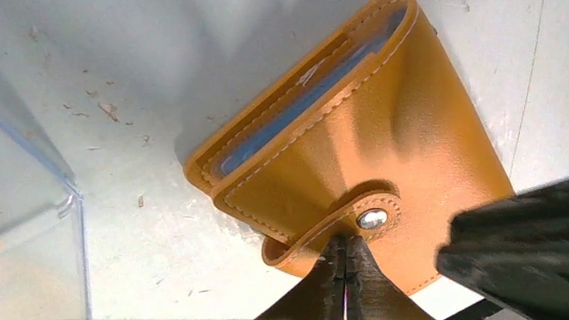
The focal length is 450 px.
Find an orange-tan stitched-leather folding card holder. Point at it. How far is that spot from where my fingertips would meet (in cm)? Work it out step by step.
Where the fingertips would meet: pixel (346, 246), depth ≈ 14.9 cm
Orange-tan stitched-leather folding card holder: pixel (356, 154), depth ≈ 12.6 cm
Forward = object depth − fingertip depth = 12.6 − 14.9 = -2.3 cm
Right of the fingertips ≈ 0.3 cm
Down from the fingertips ≈ -2.9 cm
Straight-line distance = √(forward² + right² + down²) = √((-2.3)² + 0.3² + (-2.9)²) = 3.7 cm
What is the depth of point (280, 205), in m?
0.127
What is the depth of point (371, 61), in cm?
11.1
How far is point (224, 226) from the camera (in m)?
0.143
